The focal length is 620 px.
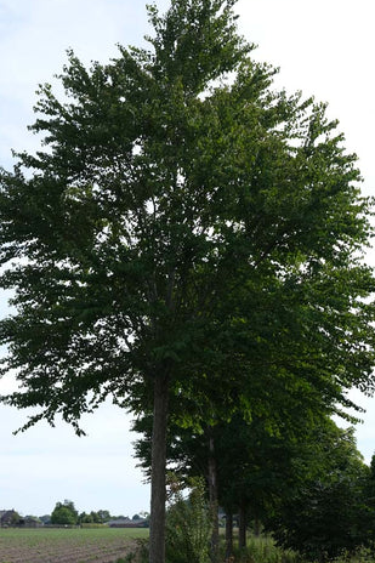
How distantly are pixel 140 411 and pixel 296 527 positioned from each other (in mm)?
10875

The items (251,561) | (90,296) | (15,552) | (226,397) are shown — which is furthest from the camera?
(15,552)

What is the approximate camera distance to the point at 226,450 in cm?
2561

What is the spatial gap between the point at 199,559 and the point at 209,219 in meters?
8.80

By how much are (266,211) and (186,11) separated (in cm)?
591

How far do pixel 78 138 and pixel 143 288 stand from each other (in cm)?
341

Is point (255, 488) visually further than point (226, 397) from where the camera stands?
Yes

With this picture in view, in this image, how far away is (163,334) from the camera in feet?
39.4

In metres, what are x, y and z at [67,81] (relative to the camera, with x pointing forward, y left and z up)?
(13.80, 2.62, 4.35)

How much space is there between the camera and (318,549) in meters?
22.4

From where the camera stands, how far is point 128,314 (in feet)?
40.7

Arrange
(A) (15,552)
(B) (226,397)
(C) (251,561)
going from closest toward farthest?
(B) (226,397), (C) (251,561), (A) (15,552)

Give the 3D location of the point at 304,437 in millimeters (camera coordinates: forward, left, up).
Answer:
(14295, -2718, -3637)

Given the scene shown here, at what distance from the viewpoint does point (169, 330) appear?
1212cm

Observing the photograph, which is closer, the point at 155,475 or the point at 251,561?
the point at 155,475

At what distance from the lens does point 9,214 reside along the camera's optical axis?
42.8 ft

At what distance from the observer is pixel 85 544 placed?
55.8 metres

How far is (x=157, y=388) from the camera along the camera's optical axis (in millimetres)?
12703

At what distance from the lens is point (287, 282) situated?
37.6 feet

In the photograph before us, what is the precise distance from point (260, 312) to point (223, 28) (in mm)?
7294

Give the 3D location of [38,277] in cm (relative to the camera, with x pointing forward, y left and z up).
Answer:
(1297, 311, 9)

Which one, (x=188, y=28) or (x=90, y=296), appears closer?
(x=90, y=296)

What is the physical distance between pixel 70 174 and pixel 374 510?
16.9m
